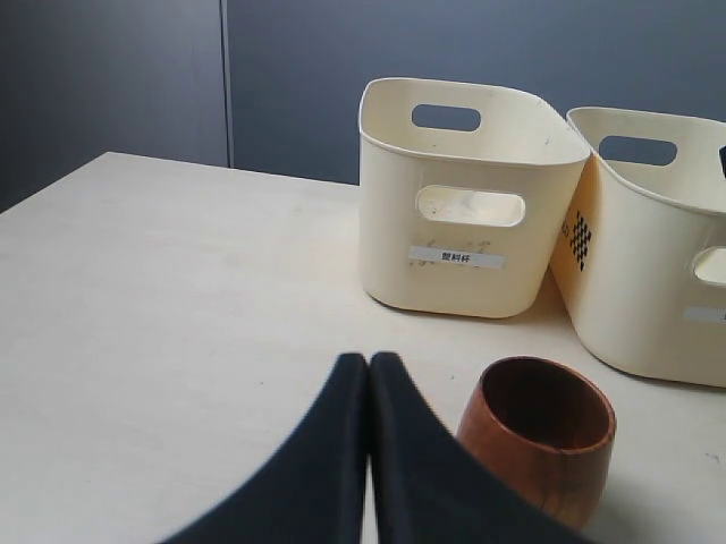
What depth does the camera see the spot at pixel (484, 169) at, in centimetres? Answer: 41.4 cm.
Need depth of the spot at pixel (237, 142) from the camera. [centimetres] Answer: 110.3 cm.
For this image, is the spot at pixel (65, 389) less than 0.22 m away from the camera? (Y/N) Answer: N.
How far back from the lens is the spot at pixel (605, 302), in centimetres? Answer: 44.3 cm.
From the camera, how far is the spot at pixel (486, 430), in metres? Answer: 0.280 m.
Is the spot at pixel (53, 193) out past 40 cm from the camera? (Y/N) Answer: Y.
